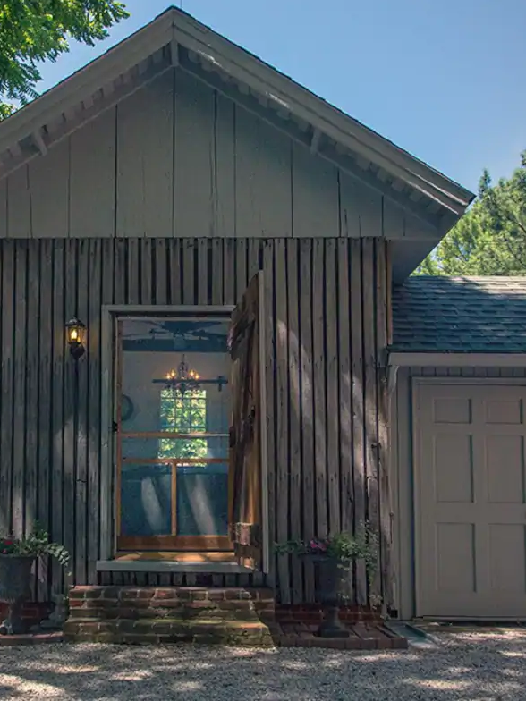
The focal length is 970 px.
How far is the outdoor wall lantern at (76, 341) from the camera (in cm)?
853.9
